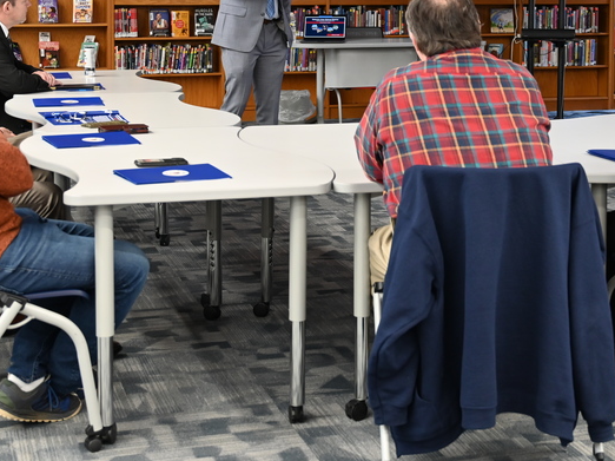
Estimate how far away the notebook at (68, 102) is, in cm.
569.6
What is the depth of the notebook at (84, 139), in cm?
452.8
